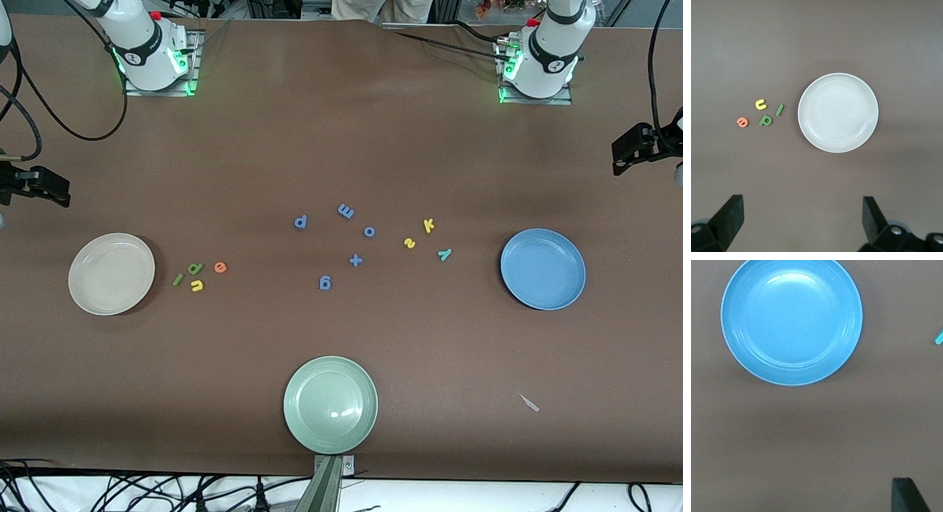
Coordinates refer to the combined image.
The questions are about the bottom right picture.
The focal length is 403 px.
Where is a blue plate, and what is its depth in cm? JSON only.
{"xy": [792, 314], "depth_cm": 57.9}
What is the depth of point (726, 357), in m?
0.597
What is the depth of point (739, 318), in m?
0.573
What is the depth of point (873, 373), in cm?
59.6
